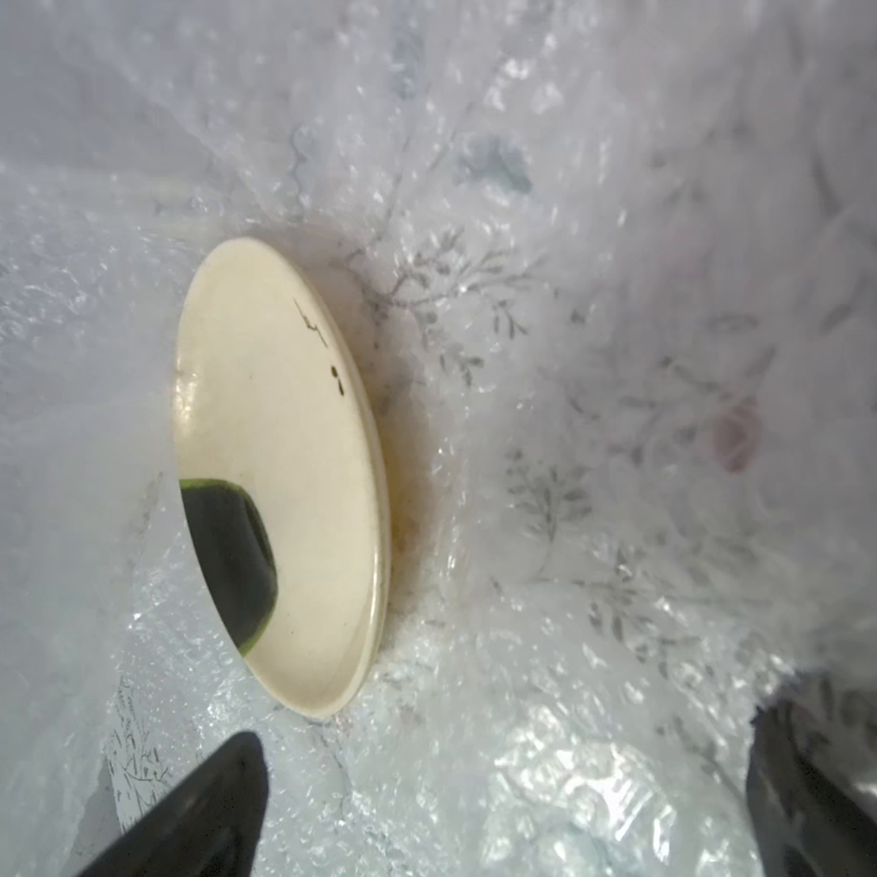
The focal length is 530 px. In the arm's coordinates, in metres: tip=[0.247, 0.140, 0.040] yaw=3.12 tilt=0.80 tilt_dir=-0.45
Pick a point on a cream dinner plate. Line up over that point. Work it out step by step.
Cream dinner plate: at (280, 461)
Going straight down, the gripper lands at: (612, 690)
Error right in the image ≈ -0.139 m
Error up in the image ≈ 0.033 m
Image right, in the arm's axes = (cos(yaw), sin(yaw)) = (cos(3.12), sin(3.12)) = (-1.000, 0.022)
Image up, in the arm's axes = (-sin(yaw), cos(yaw)) = (-0.022, -1.000)
Move = error right × image right + error up × image up = -0.139 × (-1.000, 0.022) + 0.033 × (-0.022, -1.000) = (0.138, -0.036) m
Target = tip + move = (0.247, 0.140) + (0.138, -0.036) = (0.385, 0.104) m
Distance to move = √(0.138² + (-0.036)²) = 0.143 m
Lined up already (within 0.02 m)? 0.143 ≥ 0.02, so no
